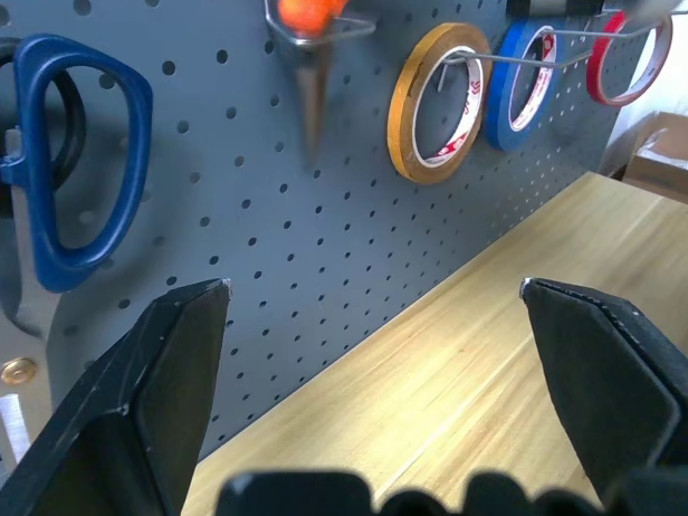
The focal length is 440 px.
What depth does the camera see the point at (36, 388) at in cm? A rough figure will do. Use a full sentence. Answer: The camera is separated from the point at (36, 388) by 16 cm.
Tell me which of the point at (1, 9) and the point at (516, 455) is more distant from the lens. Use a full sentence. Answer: Out of the point at (1, 9) and the point at (516, 455), the one further from the camera is the point at (516, 455).
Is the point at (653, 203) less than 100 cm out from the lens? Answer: yes
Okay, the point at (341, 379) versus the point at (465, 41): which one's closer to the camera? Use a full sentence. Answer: Of the point at (341, 379) and the point at (465, 41), the one in front from the camera's view is the point at (465, 41).
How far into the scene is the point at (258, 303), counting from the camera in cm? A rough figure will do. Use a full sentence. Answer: Looking through the camera, the point at (258, 303) is about 27 cm away.
